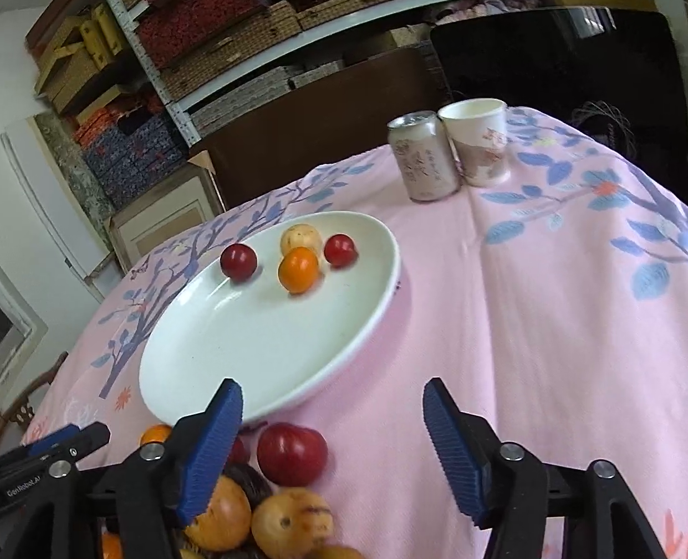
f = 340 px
The white plate seen at x=271, y=362 sits 9.9 inches from the camera.
The spot at pixel x=486, y=380 sits 6.9 inches from the camera.
The spot at pixel x=526, y=222 sits 10.2 inches from the camera.
The spot at pixel x=540, y=399 sits 5.9 inches from the camera.
The spot at pixel x=246, y=54 sits 36.4 inches from the camera.
The spot at pixel x=479, y=117 sits 11.2 inches from the camera.
Checking the spot at pixel x=81, y=293 against the spot at pixel x=530, y=425, the farther from the camera turns out to be the spot at pixel x=81, y=293.
As the crow flies, the spot at pixel x=540, y=399 to the white plate seen at x=271, y=362 is 7.4 inches.
